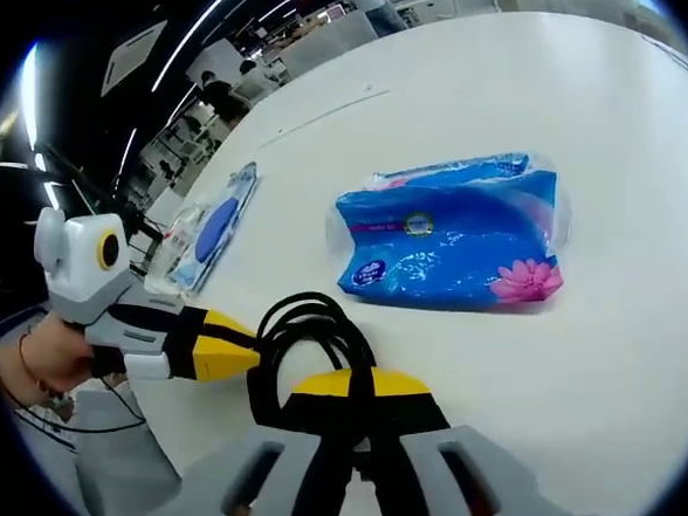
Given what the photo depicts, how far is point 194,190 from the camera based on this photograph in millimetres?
669

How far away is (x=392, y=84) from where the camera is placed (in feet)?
1.009

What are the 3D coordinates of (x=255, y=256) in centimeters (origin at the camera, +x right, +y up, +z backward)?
(-9.4, 0.1, -25.2)

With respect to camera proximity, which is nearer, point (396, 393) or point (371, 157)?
point (396, 393)

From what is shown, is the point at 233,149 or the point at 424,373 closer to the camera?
the point at 424,373

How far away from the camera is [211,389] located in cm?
19.4

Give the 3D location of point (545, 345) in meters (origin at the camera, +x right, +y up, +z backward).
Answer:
(0.098, -0.044, -0.085)

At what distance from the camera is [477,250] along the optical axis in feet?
0.391

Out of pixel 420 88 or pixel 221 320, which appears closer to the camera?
pixel 221 320

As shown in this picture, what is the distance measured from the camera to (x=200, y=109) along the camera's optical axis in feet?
12.451

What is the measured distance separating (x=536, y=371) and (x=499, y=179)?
0.103 metres

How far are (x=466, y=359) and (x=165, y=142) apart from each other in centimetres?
602.3

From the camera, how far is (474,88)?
0.207 m

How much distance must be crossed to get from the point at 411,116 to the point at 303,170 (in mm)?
144

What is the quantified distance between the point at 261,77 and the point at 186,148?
99.90 inches

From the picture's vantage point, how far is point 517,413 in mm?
77

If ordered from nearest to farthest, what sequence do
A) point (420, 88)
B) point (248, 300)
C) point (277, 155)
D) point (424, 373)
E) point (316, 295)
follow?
point (424, 373) < point (316, 295) < point (248, 300) < point (420, 88) < point (277, 155)

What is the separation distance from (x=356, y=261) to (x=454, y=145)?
131 millimetres

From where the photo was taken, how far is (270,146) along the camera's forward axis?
42.3cm

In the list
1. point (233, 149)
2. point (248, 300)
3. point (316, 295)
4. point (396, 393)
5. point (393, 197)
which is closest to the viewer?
point (396, 393)

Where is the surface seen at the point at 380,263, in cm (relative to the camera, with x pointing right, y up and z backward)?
(2.2, -0.4, -14.9)

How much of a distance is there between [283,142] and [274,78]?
9.604 feet

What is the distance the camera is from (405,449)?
0.161 ft
